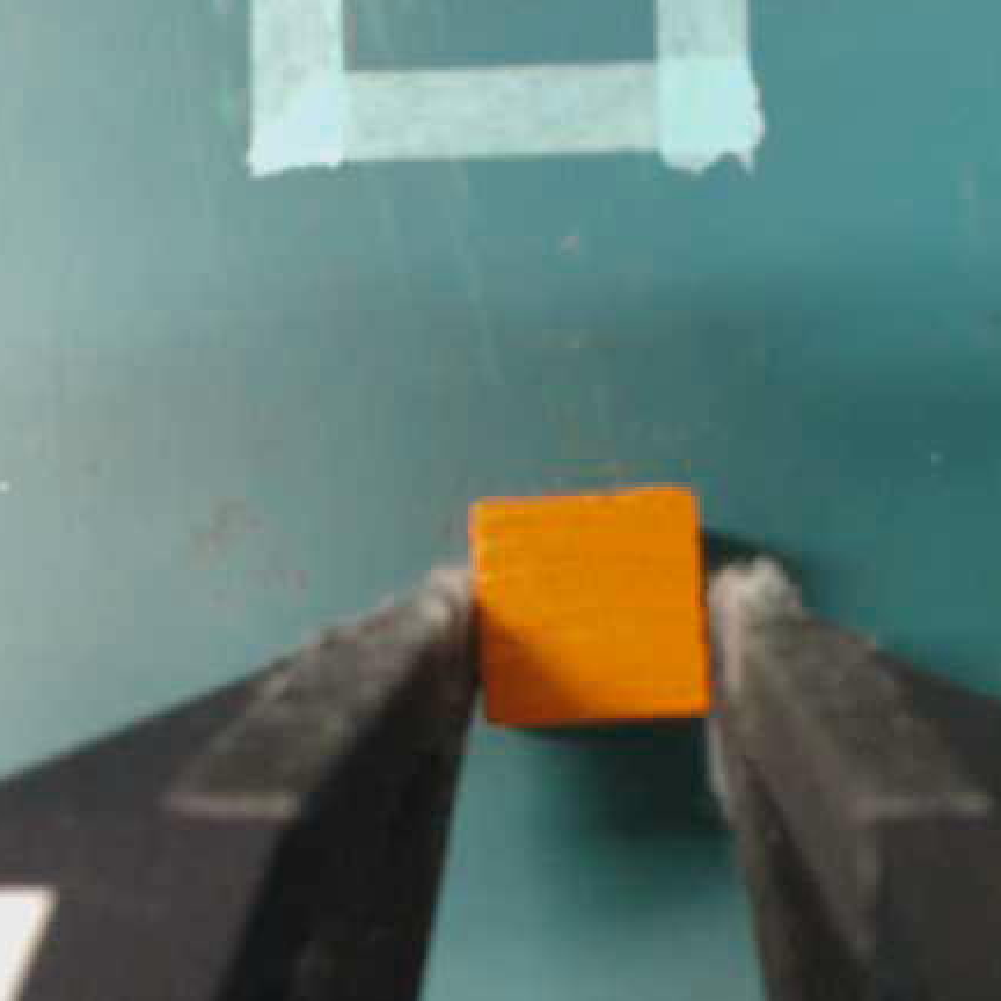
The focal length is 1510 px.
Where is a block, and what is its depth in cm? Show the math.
Location: (592, 603)
Edge pixels: (479, 618), (703, 600)
Size in pixels = √((703 - 479)² + (618 - 600)²) = 225 px
Real size ≈ 2.3 cm
Depth = focal length · real size / size in pixels = 1510 · 2.3 / 225 = 15.4 cm
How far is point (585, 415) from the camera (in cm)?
18.6
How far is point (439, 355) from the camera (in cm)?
18.7
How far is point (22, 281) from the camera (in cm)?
18.8
